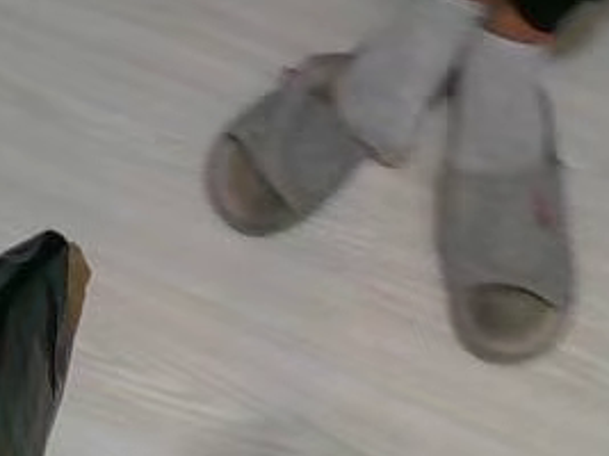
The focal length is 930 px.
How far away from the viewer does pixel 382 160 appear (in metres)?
0.825

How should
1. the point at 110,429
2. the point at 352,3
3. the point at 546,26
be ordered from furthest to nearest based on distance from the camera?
the point at 352,3, the point at 546,26, the point at 110,429

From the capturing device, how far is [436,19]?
0.791m

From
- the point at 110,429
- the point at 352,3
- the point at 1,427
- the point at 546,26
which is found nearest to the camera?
the point at 1,427

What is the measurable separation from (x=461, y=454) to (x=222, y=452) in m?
0.186

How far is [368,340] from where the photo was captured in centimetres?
76.6

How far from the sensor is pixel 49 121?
0.810 meters

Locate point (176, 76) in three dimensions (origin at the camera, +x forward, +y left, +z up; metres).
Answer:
(0.839, 0.117, 0.140)

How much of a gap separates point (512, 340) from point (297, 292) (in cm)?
17.6

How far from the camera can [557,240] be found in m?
0.776

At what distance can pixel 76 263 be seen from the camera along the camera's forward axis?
0.345 ft

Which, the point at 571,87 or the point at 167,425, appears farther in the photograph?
the point at 571,87

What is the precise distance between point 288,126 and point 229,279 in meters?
0.140

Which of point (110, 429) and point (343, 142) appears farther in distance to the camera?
point (343, 142)

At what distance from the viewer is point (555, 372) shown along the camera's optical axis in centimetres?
77.8

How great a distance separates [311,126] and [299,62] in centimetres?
9.2

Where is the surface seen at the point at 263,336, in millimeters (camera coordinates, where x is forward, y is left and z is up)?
(753, 34, -85)

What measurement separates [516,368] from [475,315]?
0.057 m

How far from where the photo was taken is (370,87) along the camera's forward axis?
805mm

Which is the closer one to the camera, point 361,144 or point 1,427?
point 1,427

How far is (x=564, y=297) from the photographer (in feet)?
2.522

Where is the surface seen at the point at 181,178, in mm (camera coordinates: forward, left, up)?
(800, 107, 43)

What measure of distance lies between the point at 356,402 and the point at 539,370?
6.12 inches
